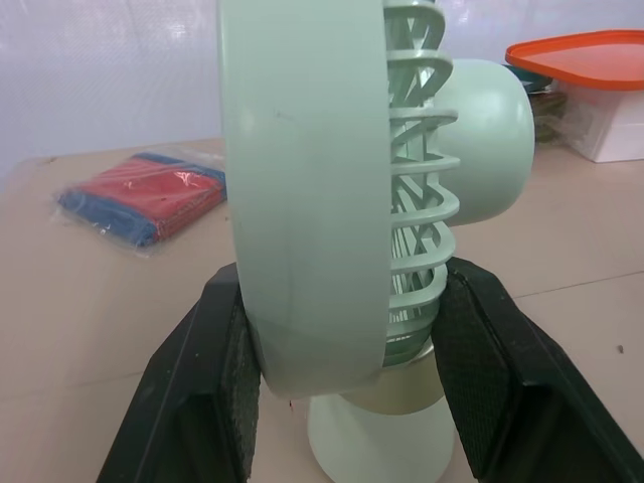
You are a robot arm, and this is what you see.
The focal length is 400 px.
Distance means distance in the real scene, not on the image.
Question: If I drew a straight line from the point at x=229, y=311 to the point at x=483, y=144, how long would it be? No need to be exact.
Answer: 78 millimeters.

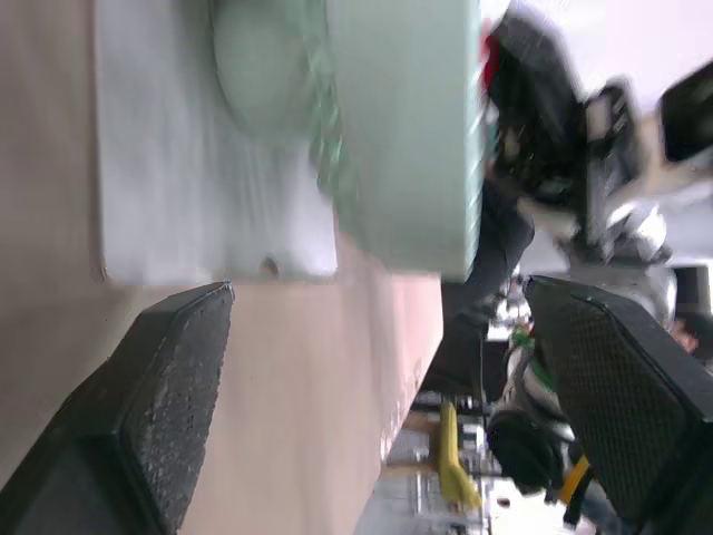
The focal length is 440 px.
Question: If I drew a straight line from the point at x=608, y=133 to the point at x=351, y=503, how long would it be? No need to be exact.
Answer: 228 millimeters.

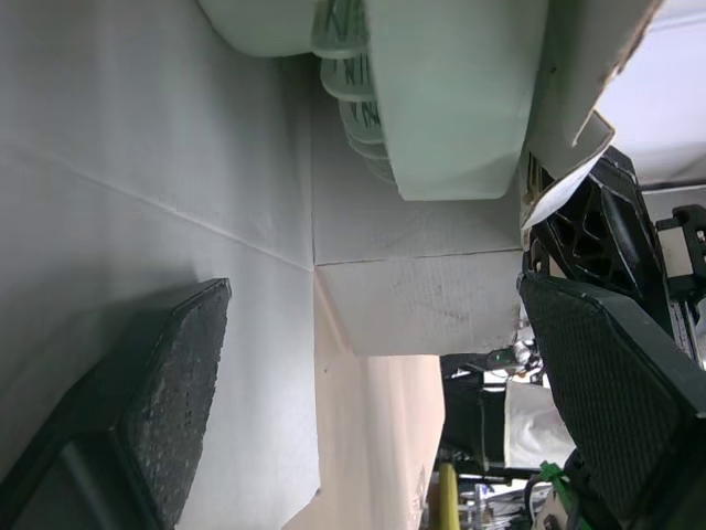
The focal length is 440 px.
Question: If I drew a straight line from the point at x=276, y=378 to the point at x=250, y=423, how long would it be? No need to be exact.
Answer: 21 millimeters.

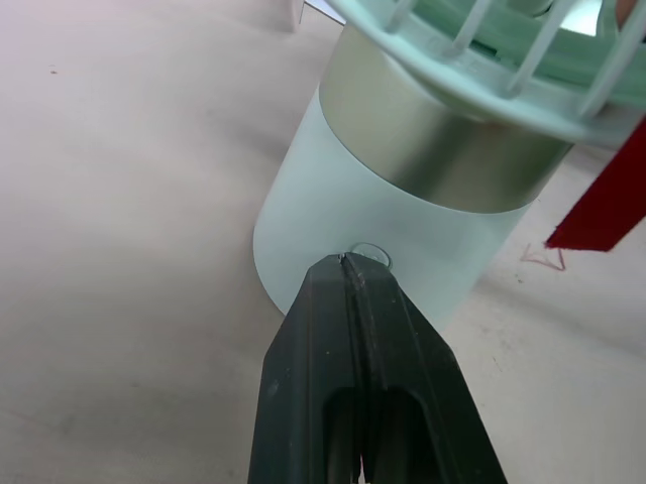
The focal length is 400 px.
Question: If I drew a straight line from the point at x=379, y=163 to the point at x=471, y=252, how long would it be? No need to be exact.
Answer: 37 millimeters.

